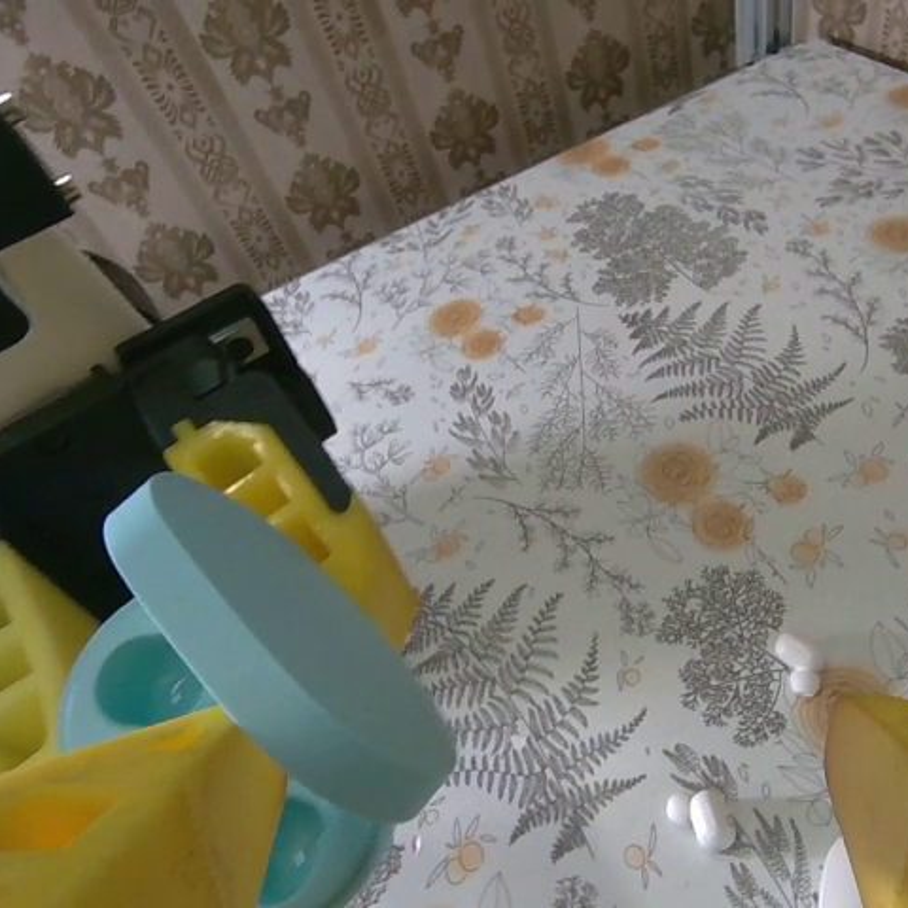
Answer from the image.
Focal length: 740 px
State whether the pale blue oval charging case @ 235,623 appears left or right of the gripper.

left

